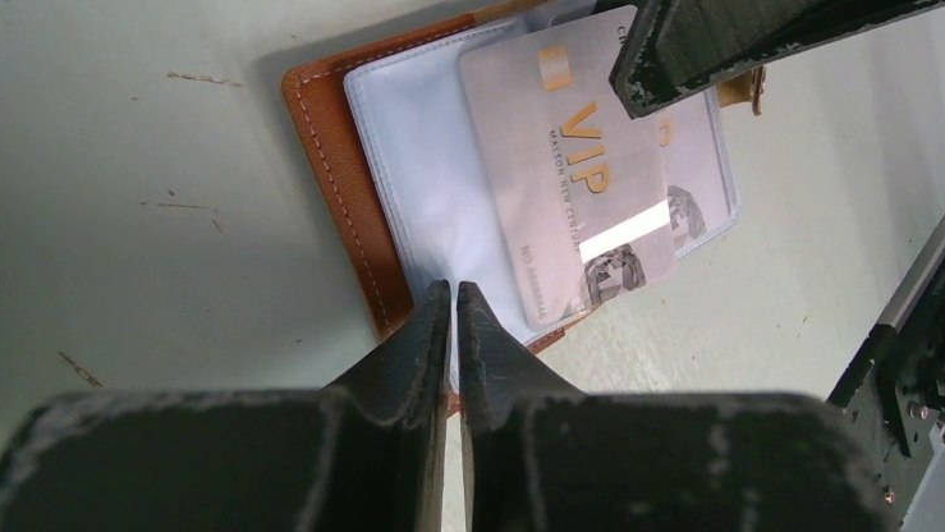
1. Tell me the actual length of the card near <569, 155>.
85 millimeters
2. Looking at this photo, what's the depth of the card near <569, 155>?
162 millimeters
